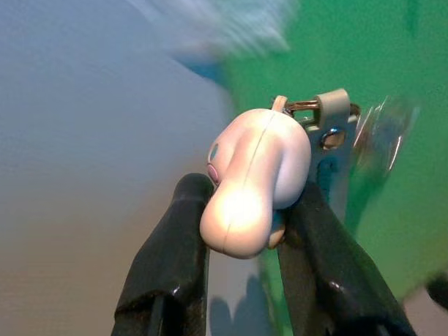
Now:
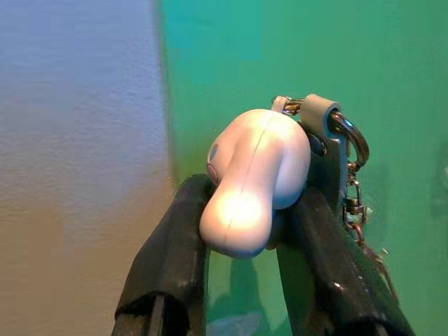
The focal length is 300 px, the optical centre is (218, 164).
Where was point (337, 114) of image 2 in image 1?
moved
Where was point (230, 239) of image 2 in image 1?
moved
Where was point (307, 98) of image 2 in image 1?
moved
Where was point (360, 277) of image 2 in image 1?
on the gripper
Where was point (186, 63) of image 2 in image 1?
out of view
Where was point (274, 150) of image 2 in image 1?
moved
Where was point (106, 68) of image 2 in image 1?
out of view
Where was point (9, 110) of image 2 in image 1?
out of view
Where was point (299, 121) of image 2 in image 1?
moved
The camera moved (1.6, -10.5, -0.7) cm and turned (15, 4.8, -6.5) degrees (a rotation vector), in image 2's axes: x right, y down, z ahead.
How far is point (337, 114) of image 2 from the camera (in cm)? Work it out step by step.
Match in image 1: it moved, so can't triangulate
Depth by eye: about 8.3 cm
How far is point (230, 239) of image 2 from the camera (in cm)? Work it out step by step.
Match in image 1: it moved, so can't triangulate
Depth by eye: about 6.6 cm
